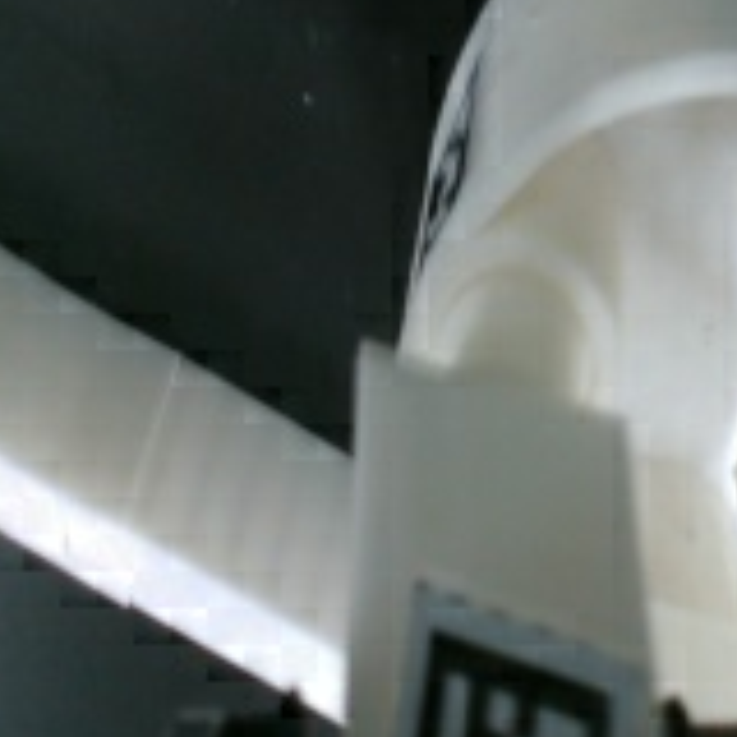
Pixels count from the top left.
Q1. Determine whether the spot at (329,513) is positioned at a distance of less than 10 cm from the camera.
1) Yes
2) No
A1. 2

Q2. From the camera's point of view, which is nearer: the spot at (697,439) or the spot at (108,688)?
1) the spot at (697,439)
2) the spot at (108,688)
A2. 1

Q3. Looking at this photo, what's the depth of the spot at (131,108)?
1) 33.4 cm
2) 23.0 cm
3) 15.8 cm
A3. 3

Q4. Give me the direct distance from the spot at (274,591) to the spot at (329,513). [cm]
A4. 1.8 cm.

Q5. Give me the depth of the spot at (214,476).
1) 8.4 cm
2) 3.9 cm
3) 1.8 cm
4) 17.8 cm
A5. 4

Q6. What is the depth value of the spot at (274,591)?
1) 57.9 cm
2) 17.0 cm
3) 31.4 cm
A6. 2

